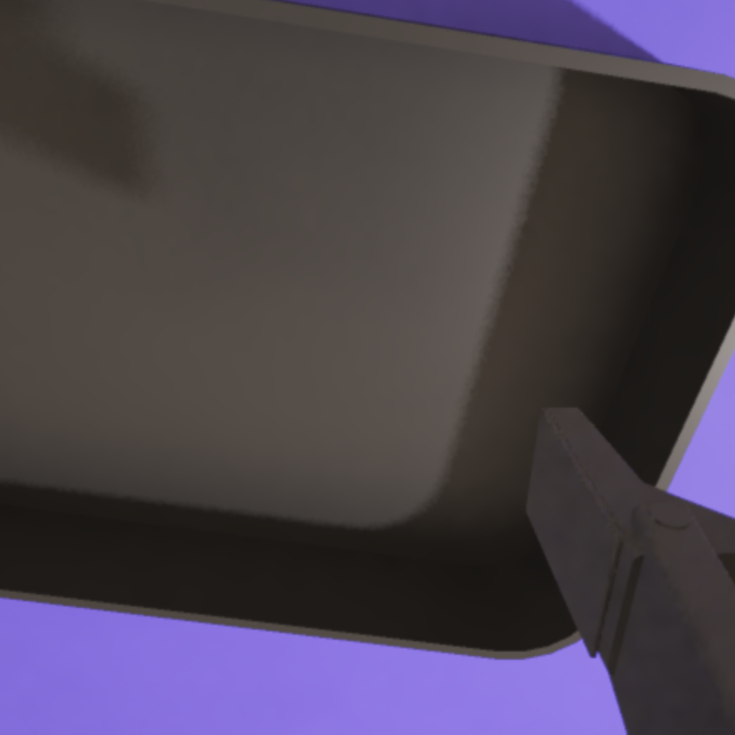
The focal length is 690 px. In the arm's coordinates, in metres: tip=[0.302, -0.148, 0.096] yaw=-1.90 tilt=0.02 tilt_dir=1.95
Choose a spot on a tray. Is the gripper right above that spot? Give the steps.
Tray: at (216, 273)
Where the gripper would land: (277, 307)
Error right in the picture ≈ -0.015 m
Error up in the picture ≈ 0.010 m
Picture right, in the arm's axes = (cos(yaw), sin(yaw)) = (cos(-1.90), sin(-1.90)) = (-0.323, -0.946)
Picture up, in the arm's axes = (-sin(yaw), cos(yaw)) = (0.946, -0.323)
Move = error right * picture right + error up * picture up = -0.015 * (-0.323, -0.946) + 0.010 * (0.946, -0.323) = (0.014, 0.011) m
Goal = tip + move = (0.302, -0.148) + (0.014, 0.011) = (0.316, -0.137) m
Length of the move = sqrt(0.014^2 + 0.011^2) = 0.018 m
Lined up (within 0.02 m)? 0.018 < 0.02, so yes
